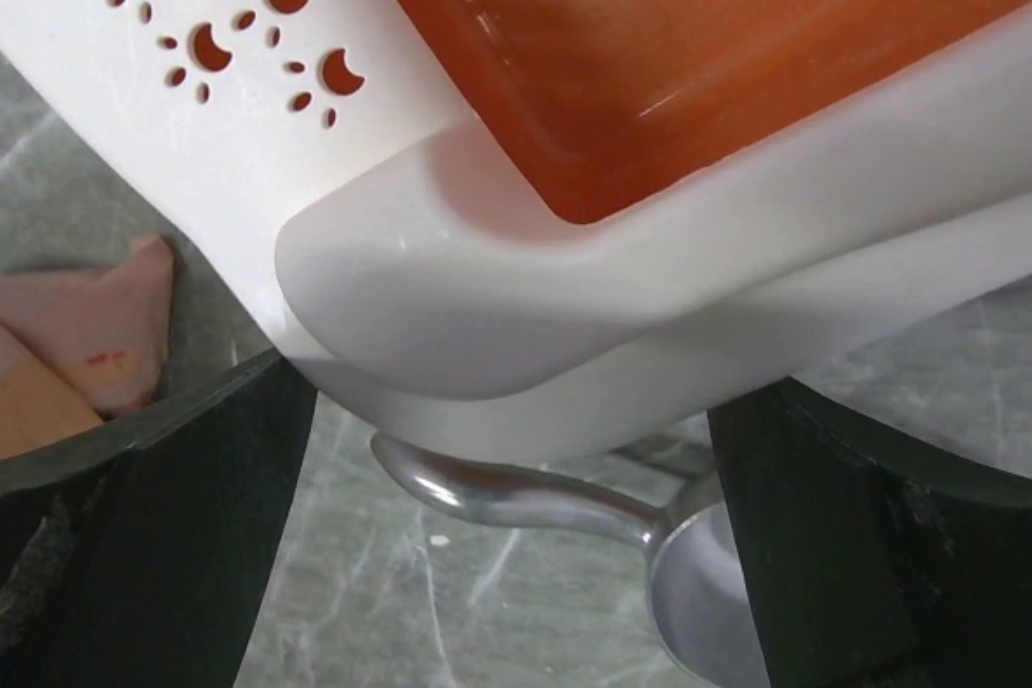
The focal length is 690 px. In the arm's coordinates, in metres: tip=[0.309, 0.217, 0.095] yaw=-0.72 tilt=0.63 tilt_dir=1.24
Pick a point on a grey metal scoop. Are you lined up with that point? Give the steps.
Grey metal scoop: pixel (699, 605)
Going straight down, the gripper lands at: (508, 352)
Gap right in the image ≈ 0.046 m
Gap up in the image ≈ -0.116 m
Image right, in the arm's axes = (cos(yaw), sin(yaw)) = (cos(-0.72), sin(-0.72)) = (0.752, -0.659)
Image up, in the arm's axes = (-sin(yaw), cos(yaw)) = (0.659, 0.752)
Move = gap right · image right + gap up · image up = 0.046 · (0.752, -0.659) + (-0.116) · (0.659, 0.752) = (-0.042, -0.118) m
Target = tip + move = (0.309, 0.217) + (-0.042, -0.118) = (0.267, 0.099) m
Length of the move = √((-0.042)² + (-0.118)²) = 0.125 m
Lined up (within 0.02 m)? 0.125 ≥ 0.02, so no
